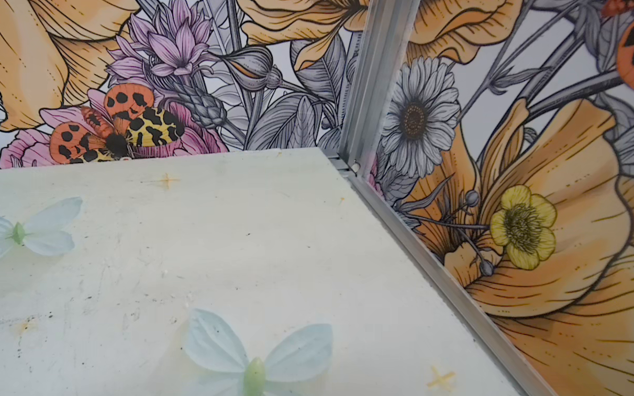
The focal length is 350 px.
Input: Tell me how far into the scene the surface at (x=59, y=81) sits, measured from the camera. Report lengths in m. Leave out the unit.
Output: 0.346
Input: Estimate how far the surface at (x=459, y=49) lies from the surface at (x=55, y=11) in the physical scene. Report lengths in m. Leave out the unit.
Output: 0.381
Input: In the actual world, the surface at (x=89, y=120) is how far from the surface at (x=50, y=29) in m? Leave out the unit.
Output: 0.087
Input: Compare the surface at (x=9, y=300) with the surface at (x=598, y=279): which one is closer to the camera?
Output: surface at (x=9, y=300)
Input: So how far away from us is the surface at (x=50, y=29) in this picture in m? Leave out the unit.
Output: 0.324
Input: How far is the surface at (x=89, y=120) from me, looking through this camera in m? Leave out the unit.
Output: 0.376
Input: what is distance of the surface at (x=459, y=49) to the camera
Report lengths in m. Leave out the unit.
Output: 0.379
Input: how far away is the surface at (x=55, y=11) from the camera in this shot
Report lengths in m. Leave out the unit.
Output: 0.320
